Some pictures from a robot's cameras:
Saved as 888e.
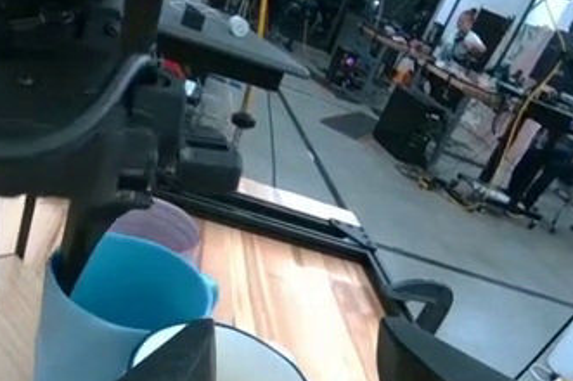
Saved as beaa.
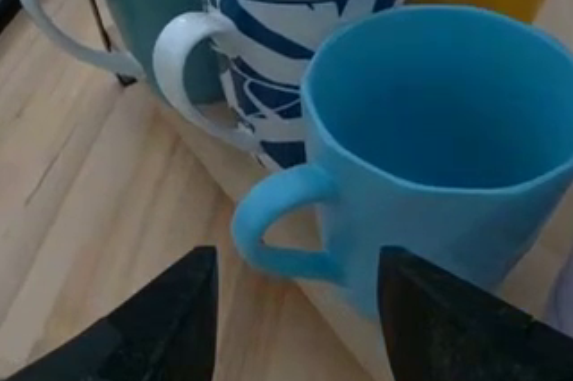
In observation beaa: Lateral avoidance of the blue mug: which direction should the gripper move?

left

